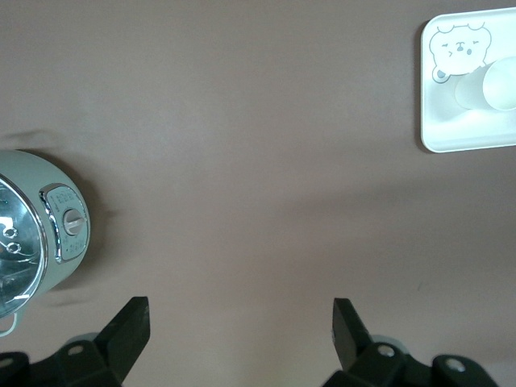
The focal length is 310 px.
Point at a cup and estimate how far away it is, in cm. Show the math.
Pixel: (488, 88)
Edge pixels: (485, 66), (485, 109)
Size in pixels = 109 − 66 = 43 px
True size ≈ 6.5 cm
Distance from the camera = focal length × true size ÷ size in pixels = 310 × 6.5 ÷ 43 = 46.9 cm
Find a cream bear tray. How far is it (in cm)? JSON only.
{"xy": [461, 43], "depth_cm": 51.5}
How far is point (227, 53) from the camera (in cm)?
51.4
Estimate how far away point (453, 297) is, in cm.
60.3
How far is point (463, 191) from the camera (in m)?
0.564
